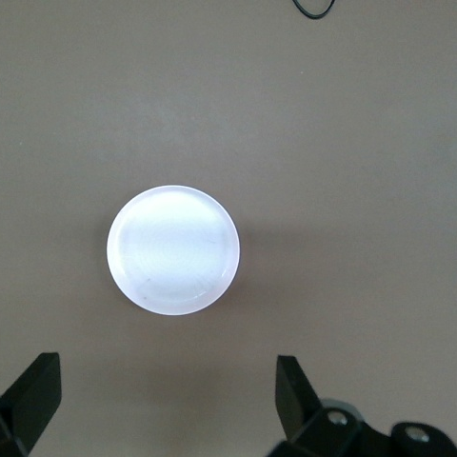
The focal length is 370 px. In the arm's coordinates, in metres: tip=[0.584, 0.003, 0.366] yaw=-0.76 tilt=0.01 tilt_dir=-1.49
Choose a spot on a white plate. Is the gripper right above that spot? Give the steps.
White plate: at (172, 247)
Where the gripper would land: (183, 240)
Gap right in the picture ≈ -0.016 m
Gap up in the picture ≈ -0.010 m
Picture right, in the arm's axes = (cos(yaw), sin(yaw)) = (cos(-0.76), sin(-0.76)) = (0.725, -0.689)
Picture up, in the arm's axes = (-sin(yaw), cos(yaw)) = (0.689, 0.725)
Move = gap right × picture right + gap up × picture up = -0.016 × (0.725, -0.689) + (-0.010) × (0.689, 0.725) = (-0.018, 0.004) m
Goal = tip + move = (0.584, 0.003) + (-0.018, 0.004) = (0.566, 0.007) m
Distance to move = √((-0.018)² + 0.004²) = 0.018 m
Lined up (within 0.02 m)? 0.018 < 0.02, so yes
